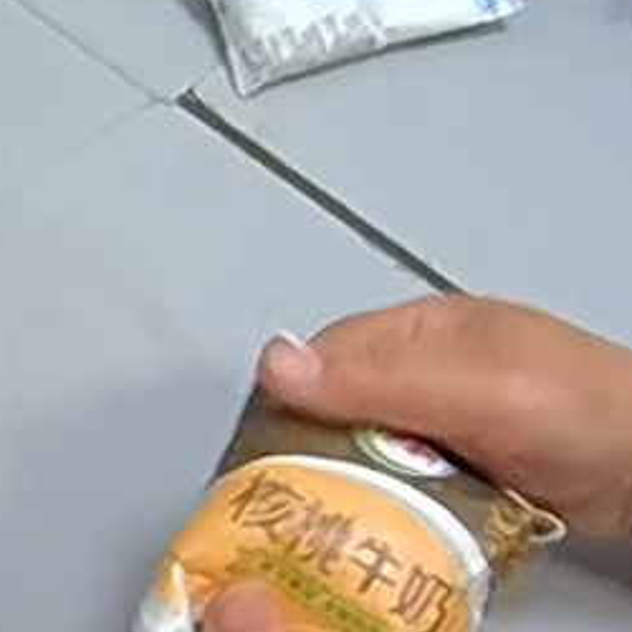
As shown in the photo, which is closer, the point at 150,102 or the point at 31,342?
the point at 31,342

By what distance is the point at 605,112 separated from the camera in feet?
1.99

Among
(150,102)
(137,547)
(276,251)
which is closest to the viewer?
(137,547)

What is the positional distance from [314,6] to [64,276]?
0.17 m

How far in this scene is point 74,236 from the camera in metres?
0.58

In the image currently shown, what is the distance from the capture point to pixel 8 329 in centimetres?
54.5

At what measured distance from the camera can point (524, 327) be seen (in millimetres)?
404

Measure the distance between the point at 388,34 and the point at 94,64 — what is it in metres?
0.13

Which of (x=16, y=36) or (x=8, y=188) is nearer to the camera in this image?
(x=8, y=188)

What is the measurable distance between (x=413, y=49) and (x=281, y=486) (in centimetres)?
30.1

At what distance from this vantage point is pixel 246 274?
0.56 metres

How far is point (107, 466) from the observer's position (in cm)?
52.0

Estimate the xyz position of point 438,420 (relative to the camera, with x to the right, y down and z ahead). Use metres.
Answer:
(0.034, 0.029, 0.389)

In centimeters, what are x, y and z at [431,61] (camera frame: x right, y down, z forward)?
(5.1, -11.3, 62.5)

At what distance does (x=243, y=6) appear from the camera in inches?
25.29

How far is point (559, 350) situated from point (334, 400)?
6.9 cm

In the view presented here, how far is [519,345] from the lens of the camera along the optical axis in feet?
1.31

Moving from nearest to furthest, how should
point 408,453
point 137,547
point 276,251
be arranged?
point 408,453 → point 137,547 → point 276,251

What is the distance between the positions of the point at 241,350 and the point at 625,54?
23.0 centimetres

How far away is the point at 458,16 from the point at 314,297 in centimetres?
16.7

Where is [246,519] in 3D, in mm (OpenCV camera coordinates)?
(-18, 53, 375)

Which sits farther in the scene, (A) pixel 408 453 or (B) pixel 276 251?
(B) pixel 276 251

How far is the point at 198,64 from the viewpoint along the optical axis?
64.3 centimetres
